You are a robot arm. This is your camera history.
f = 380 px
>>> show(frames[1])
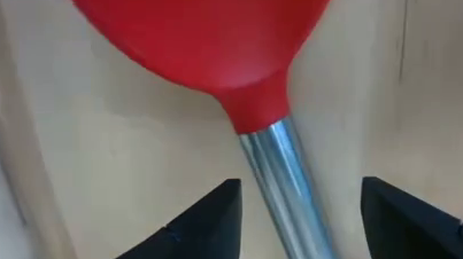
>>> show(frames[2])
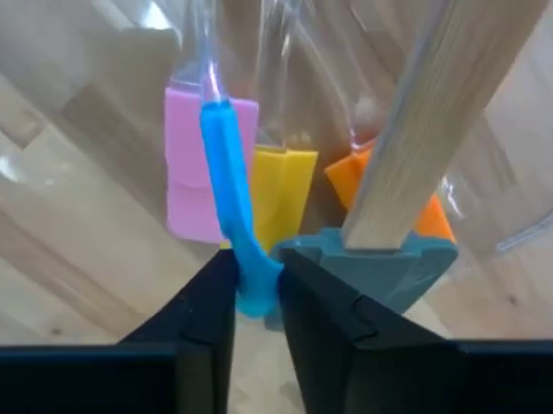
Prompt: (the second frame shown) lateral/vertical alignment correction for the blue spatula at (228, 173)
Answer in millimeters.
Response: 10 mm left and 29 mm up.

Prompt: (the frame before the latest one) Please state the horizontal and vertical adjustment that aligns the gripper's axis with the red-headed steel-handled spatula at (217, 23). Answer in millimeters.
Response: 23 mm left and 49 mm up.

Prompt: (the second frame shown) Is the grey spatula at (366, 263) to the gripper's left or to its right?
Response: Right.

